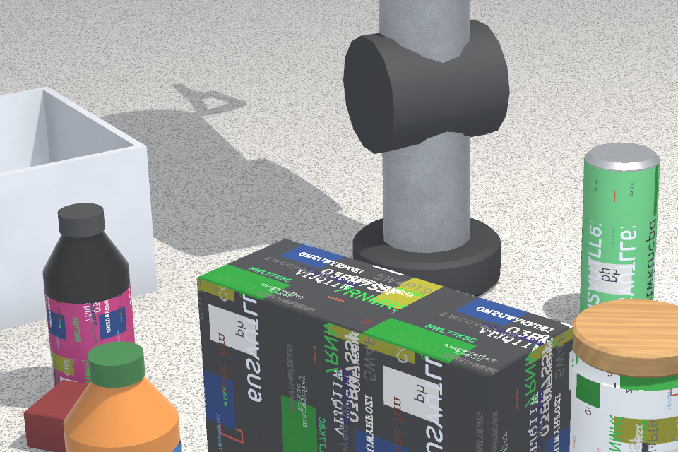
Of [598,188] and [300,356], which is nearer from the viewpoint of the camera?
[300,356]

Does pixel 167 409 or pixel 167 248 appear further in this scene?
pixel 167 248

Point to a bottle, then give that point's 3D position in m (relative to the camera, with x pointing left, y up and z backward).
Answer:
[85, 292], at (0.166, -0.044, -1.054)

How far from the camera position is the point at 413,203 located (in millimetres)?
1228

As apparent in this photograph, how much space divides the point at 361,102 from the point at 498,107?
0.338 ft

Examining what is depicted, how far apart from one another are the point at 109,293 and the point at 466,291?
0.301 metres

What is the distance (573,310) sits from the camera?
121.8 centimetres

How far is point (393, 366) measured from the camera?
2.235 ft

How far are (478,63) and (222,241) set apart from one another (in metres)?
0.296

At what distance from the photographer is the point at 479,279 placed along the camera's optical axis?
1.237 m

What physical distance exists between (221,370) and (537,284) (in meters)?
0.550

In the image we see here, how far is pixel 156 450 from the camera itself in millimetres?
863

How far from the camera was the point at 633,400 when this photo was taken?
2.903ft

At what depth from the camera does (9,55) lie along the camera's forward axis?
1.954 meters

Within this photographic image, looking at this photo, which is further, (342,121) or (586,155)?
(342,121)

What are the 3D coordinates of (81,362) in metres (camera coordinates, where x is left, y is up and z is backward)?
(0.171, -0.091, -1.072)

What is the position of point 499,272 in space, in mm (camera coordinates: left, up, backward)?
(-126, -37, -1269)

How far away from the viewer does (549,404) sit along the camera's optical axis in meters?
0.689
